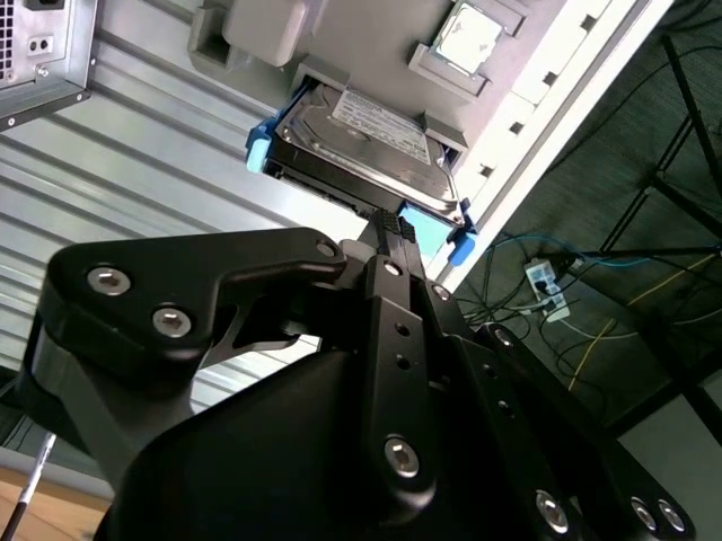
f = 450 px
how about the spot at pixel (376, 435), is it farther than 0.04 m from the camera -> yes
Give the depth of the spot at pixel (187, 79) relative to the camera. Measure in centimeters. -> 33.7 cm
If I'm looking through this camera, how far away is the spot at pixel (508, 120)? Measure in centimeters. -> 33.9 cm
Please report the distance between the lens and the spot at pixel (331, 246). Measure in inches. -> 4.7 in
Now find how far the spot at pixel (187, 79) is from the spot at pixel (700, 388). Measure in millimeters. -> 1382 mm
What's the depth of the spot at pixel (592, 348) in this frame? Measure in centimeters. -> 152.3 cm
